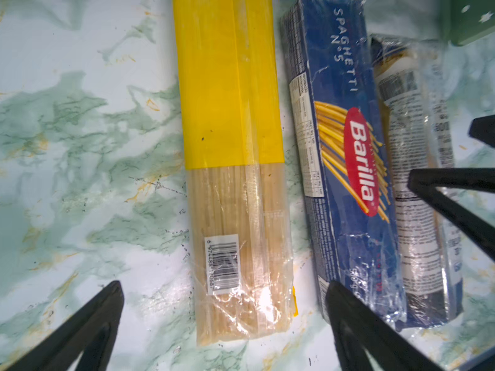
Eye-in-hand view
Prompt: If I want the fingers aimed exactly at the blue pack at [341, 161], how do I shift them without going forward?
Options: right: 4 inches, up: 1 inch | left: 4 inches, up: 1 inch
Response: right: 4 inches, up: 1 inch

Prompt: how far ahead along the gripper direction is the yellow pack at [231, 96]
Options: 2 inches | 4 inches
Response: 4 inches

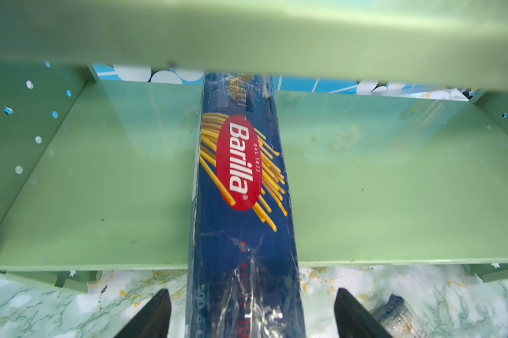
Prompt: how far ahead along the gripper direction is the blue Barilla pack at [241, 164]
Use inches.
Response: 3 inches

